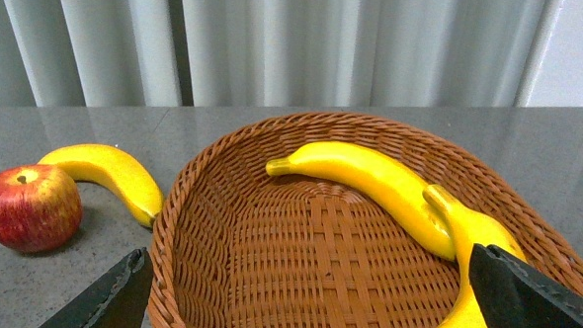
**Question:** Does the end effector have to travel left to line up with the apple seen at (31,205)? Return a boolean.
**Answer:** True

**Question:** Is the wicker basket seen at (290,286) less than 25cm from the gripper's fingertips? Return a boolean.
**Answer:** True

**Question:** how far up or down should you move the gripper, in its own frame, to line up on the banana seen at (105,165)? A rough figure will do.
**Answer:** The gripper should go 5in down.

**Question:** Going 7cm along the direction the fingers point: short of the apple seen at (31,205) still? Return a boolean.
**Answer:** True

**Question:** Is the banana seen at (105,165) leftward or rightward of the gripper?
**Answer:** Easy: left.

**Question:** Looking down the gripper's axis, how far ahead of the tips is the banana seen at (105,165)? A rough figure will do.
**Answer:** Approximately 10in.

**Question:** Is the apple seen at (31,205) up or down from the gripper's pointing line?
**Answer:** You'd move down.

